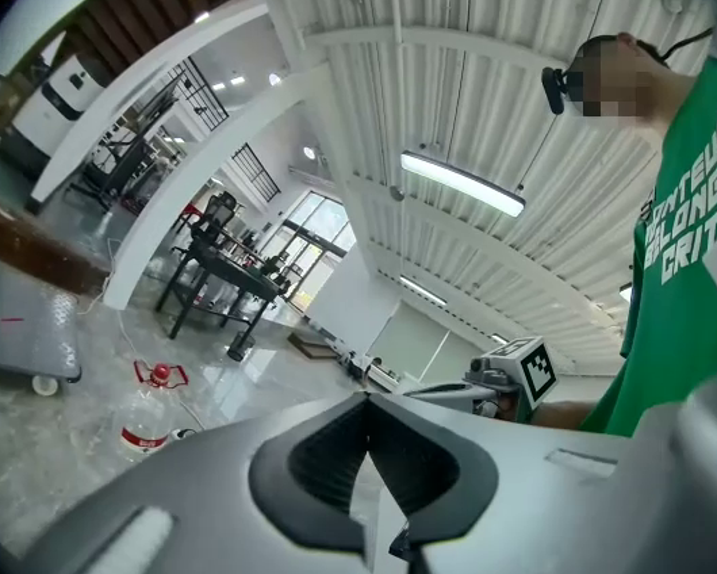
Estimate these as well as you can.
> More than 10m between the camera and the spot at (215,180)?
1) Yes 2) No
2)
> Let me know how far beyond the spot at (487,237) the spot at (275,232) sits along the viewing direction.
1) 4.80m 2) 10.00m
1)
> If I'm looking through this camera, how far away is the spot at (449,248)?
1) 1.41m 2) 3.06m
2)
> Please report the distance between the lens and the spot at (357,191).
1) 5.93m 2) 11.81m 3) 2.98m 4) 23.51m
3)
